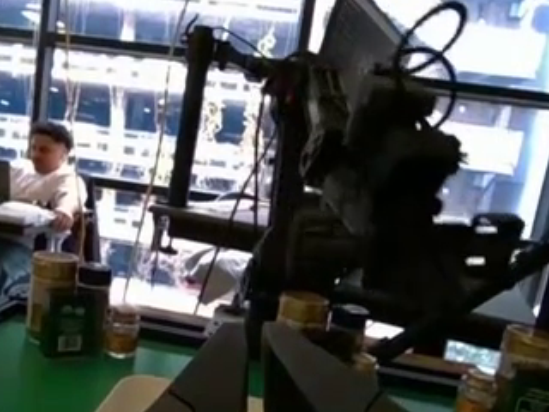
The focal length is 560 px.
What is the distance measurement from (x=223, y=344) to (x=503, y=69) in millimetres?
3464

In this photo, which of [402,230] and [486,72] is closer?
[402,230]

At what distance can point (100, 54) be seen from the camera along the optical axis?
3.002 meters

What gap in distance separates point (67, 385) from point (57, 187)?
85.70 inches

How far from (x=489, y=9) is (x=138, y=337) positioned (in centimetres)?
308.1

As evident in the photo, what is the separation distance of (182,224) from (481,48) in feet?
8.299

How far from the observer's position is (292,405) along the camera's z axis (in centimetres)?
7.7

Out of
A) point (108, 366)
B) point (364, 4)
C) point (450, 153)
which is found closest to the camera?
point (450, 153)

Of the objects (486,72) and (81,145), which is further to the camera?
(486,72)

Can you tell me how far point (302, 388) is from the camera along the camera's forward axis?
0.247 ft

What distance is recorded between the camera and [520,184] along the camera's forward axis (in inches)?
130.40

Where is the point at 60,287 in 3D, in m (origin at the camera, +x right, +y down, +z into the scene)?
(-0.268, 0.102, 0.661)

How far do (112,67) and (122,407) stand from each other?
2860 millimetres

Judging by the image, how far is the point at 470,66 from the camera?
127.64 inches

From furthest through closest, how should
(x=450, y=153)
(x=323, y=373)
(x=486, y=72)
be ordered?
(x=486, y=72) > (x=450, y=153) > (x=323, y=373)

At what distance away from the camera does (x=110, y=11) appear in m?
2.998

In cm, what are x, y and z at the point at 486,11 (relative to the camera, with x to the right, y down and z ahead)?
(109.3, -101.8, 322.9)

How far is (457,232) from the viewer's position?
1.429 ft

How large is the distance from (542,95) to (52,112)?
2658 mm

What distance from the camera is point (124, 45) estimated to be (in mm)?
3007

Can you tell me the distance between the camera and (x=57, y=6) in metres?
2.975

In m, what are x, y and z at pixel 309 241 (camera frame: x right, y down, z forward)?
(0.042, 0.046, 0.727)

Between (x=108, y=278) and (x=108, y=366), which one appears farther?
(x=108, y=278)
